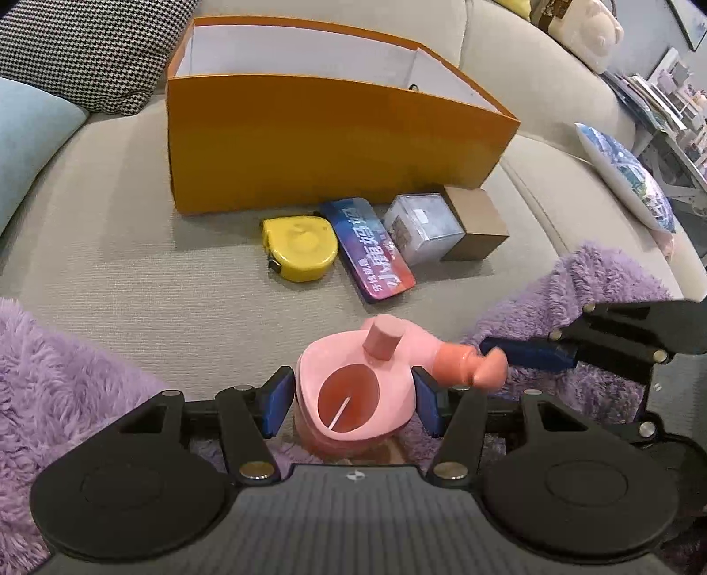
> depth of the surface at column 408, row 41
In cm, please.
Roughly 32.8 cm.
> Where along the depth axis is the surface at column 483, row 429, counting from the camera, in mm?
Roughly 76 mm.
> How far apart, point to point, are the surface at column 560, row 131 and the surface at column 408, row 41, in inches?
Roughly 23.1 in.
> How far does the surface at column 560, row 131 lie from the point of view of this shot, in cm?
Roughly 66.2 cm.
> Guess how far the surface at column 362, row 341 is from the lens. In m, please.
Roughly 0.137 m.
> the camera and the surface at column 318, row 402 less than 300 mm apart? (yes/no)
Yes.
